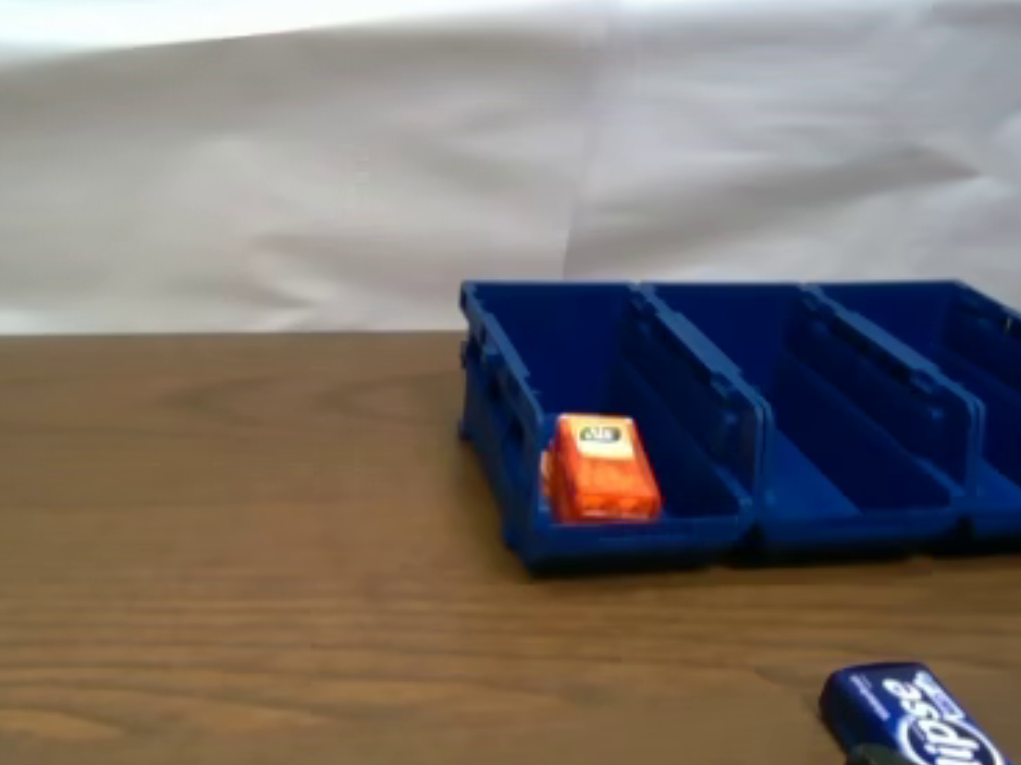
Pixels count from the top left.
Which side of the orange candy located at (600, 469), left or right as the camera sees it, would you poke so that it slides farther from the blue bar?
A: left
B: right

B

Which of the blue bar or the orange candy located at (600, 469) would a wiper moving upward from the image's bottom border reach sooner?
A: the blue bar
B: the orange candy

A

Was the camera aimed too far left to have the tray located at (819, 419) centred?
A: yes
B: no

A

Would shifting the orange candy located at (600, 469) to the right, in the camera's view, reduce its clearance from the blue bar?
A: yes
B: no

A

